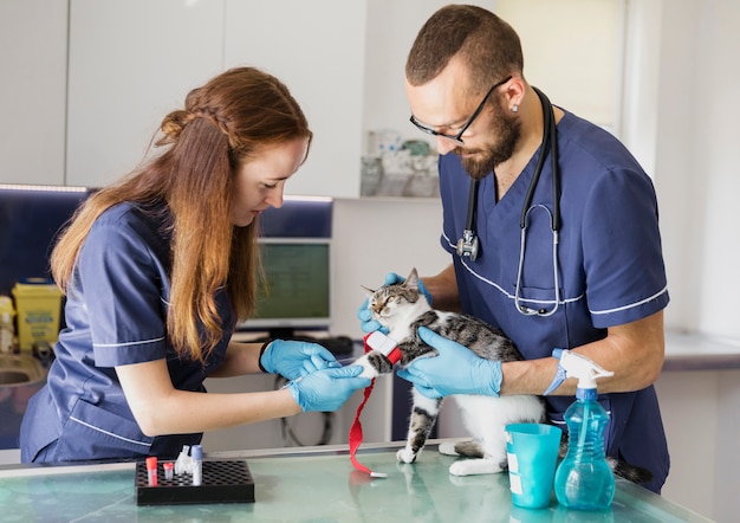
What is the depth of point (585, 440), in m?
1.433
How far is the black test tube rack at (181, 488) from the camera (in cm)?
141.0
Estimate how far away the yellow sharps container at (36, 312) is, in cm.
322.7
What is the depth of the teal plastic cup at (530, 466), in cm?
144.3
